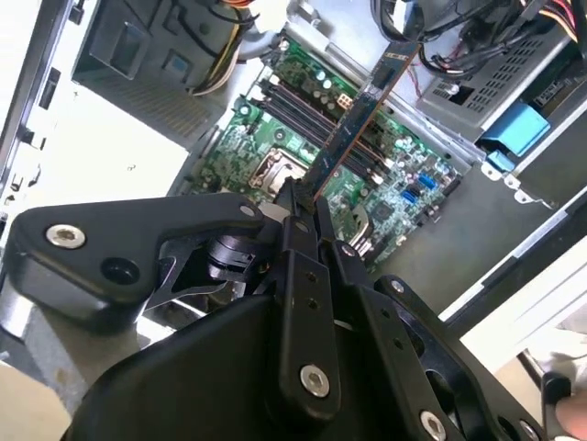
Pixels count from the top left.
depth to pixel column 69, row 100 = 22.5 centimetres
the green motherboard at pixel column 249, row 148 distance from viewpoint = 38.8 centimetres
pixel column 166, row 354 depth value = 6.2 centimetres
range to pixel column 335, row 159 = 15.8 centimetres
far object pixel column 73, row 280 vs pixel column 233, row 50 = pixel column 233, row 50
viewer distance to pixel column 27, row 417 = 186.3 centimetres
depth of pixel column 214, row 381 = 6.2 centimetres
